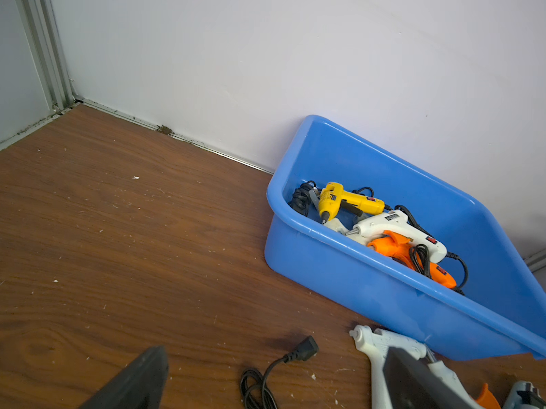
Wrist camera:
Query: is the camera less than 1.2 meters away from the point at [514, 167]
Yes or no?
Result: yes
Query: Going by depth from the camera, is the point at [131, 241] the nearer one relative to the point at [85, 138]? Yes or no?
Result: yes
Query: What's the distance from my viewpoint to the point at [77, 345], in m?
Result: 0.203 meters
